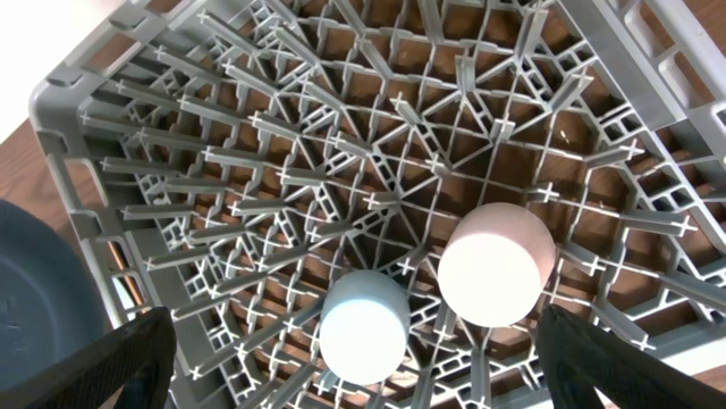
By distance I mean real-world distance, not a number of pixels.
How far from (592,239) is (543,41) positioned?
166mm

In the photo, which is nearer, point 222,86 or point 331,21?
point 331,21

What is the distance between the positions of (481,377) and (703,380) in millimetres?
174

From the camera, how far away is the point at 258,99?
38.9cm

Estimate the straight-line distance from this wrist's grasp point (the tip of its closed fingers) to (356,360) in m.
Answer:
0.16

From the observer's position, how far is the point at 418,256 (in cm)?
32.9

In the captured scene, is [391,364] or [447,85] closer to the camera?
[391,364]

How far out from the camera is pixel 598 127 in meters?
0.29

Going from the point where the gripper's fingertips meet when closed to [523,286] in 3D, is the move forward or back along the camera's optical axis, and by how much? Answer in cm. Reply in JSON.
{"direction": "forward", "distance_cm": 11.0}

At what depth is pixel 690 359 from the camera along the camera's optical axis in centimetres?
26.5

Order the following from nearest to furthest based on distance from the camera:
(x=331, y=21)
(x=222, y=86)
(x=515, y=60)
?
(x=515, y=60) → (x=331, y=21) → (x=222, y=86)

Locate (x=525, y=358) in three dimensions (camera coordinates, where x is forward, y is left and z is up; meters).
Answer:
(0.092, -0.042, -0.039)

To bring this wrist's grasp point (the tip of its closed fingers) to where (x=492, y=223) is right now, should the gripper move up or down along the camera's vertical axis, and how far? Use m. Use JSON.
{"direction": "up", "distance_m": 0.022}

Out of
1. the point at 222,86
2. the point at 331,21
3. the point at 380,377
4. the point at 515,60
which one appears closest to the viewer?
the point at 380,377

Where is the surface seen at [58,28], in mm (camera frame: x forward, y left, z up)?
(424, 350, 202)

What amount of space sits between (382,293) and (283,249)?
15.8 cm

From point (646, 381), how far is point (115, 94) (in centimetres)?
50.9

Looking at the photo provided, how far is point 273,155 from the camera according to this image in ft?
1.28

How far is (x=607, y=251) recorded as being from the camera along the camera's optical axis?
297 millimetres

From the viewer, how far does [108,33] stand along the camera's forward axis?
34.2cm

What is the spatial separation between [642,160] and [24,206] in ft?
2.40

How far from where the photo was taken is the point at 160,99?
0.38 meters

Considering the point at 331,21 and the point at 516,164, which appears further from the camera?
the point at 331,21

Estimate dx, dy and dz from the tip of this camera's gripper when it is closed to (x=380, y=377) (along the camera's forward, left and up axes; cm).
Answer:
(14.0, -1.4, -7.7)

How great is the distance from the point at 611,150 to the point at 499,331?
0.17 metres

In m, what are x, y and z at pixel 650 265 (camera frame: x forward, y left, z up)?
(0.290, -0.231, -0.050)

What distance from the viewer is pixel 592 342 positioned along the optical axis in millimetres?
71
